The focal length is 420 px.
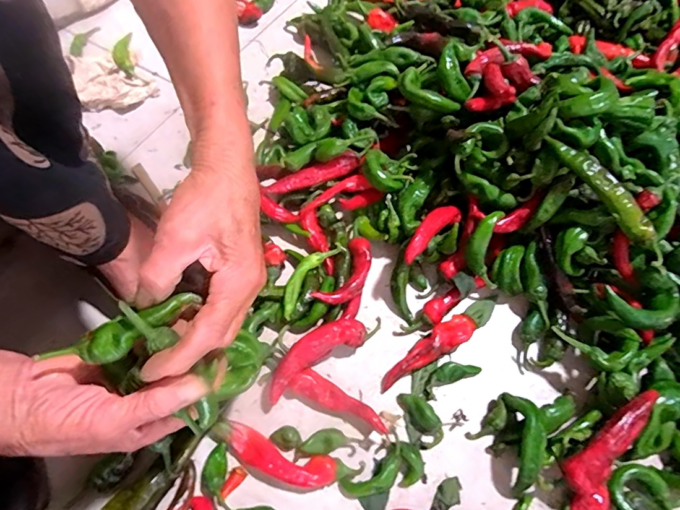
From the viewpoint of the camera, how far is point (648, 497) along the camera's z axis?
0.374 m

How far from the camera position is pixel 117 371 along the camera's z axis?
0.301m

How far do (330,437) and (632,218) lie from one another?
0.345 meters

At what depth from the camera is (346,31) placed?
63.2 centimetres

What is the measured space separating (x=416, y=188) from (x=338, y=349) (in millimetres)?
192

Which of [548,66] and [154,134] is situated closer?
[548,66]

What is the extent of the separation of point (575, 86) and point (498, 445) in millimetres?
358

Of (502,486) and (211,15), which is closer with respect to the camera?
(211,15)

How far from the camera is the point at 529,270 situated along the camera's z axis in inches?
17.61

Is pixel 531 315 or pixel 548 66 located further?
pixel 548 66

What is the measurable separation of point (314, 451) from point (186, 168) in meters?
0.370

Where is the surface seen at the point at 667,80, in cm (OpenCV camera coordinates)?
(38.3, -20.4, 48.7)

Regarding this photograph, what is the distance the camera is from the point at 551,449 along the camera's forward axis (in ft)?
1.251

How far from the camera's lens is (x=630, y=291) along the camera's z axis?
1.404 ft

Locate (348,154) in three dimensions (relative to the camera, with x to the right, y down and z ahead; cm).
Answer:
(1.0, -11.6, 48.3)

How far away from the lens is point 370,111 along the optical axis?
0.489 metres

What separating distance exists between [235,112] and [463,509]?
0.386m

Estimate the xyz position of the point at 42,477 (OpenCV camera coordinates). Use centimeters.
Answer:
(-25.8, 19.3, 36.5)

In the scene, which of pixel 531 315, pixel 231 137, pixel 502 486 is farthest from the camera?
pixel 531 315

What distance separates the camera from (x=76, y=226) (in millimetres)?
249

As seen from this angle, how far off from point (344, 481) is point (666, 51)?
2.183 ft

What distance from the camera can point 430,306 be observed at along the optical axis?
439 mm

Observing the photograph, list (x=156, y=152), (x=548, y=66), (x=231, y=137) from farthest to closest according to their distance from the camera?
(x=156, y=152), (x=548, y=66), (x=231, y=137)
